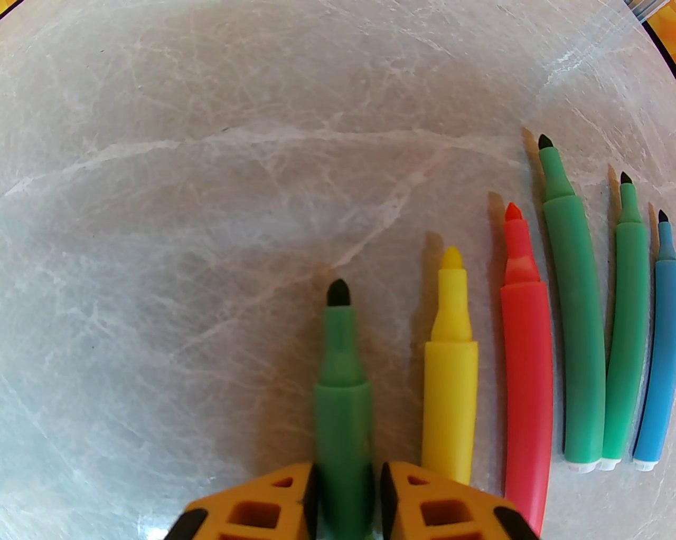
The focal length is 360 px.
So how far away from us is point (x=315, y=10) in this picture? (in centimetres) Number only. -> 10.5
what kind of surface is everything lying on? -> it's a pale grey, marble-look surface with whitish veins.
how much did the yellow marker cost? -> can't tell from the photo
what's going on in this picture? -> an orange gripper is at a green marker, with yellow, red, green and blue markers lined up to its right, all without caps.
